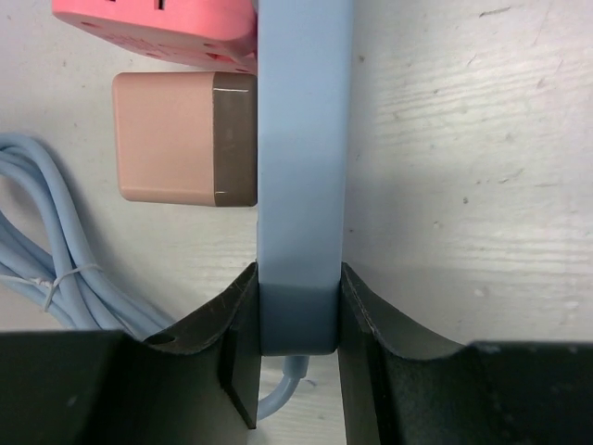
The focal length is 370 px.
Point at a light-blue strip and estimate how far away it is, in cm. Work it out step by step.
Position in the image: (303, 34)
Edge pixels: (259, 177), (344, 177)
Size in the image = 344 - 259 = 85 px
True size ≈ 2.6 cm
Distance = focal length · true size / size in the image = 370 · 2.6 / 85 = 11.3 cm
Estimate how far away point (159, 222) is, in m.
0.185
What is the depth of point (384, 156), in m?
0.145
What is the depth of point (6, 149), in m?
0.196
